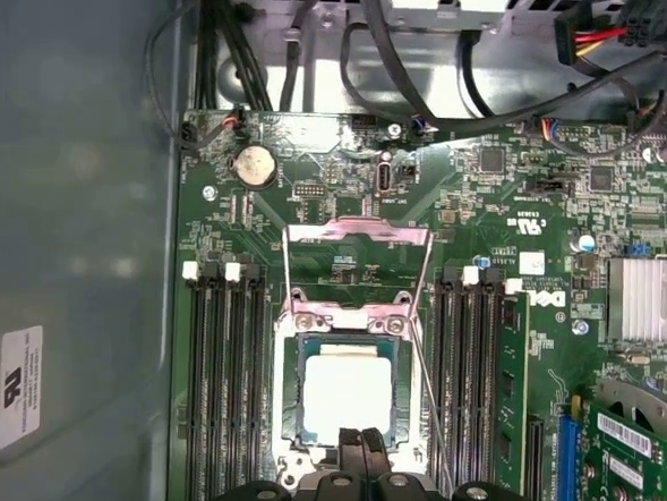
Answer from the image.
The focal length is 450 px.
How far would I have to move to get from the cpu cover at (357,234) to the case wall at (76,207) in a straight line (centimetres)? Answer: 12.8 cm.
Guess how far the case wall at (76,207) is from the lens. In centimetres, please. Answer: 14.6 cm.
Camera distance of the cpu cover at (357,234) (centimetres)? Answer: 23.0 cm.
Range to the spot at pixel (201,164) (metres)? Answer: 0.234 m.
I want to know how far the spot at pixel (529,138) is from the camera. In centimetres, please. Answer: 23.5 cm.
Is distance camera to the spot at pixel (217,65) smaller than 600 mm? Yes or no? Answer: Yes.
